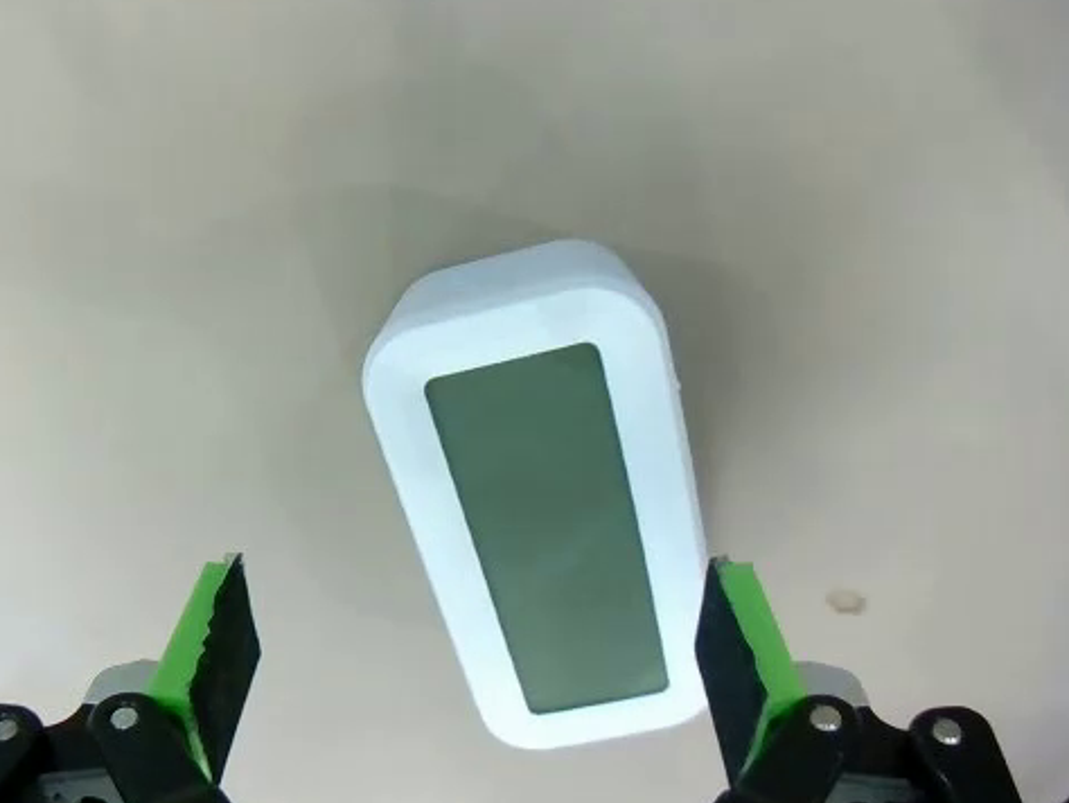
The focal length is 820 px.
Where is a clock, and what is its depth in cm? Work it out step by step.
Pixel: (542, 483)
Edge pixels: (413, 532), (689, 464)
Size in pixels = √((689 − 413)² + (532 − 464)²) = 284 px
Actual size ≈ 6.9 cm
Distance from the camera = focal length × actual size / size in pixels = 820 × 6.9 / 284 = 19.9 cm
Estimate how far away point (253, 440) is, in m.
0.25
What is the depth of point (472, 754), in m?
0.29
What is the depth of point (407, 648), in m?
0.27
